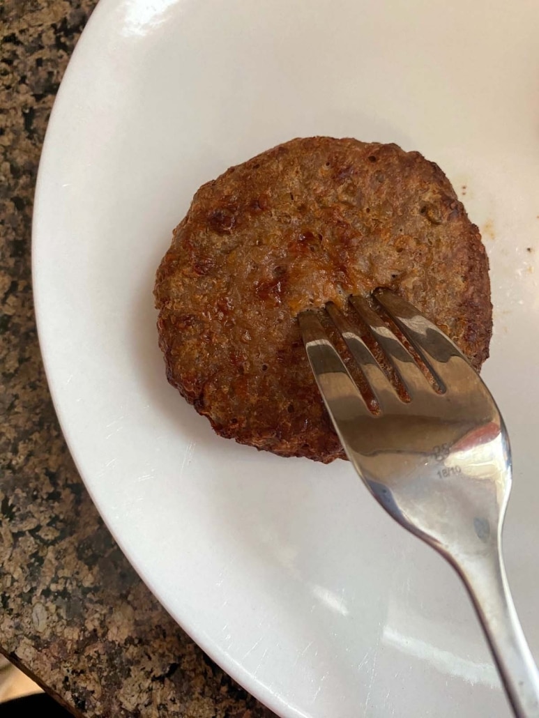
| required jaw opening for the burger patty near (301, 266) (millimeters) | 69 |
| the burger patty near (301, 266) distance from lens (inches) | 6.7 |
